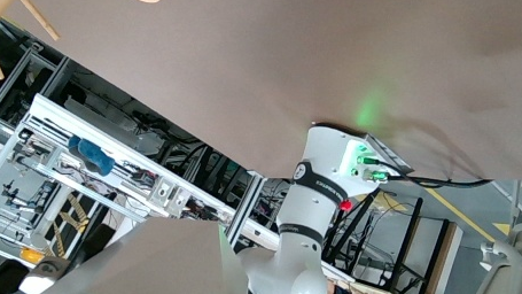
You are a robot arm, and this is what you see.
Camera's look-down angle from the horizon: 17°
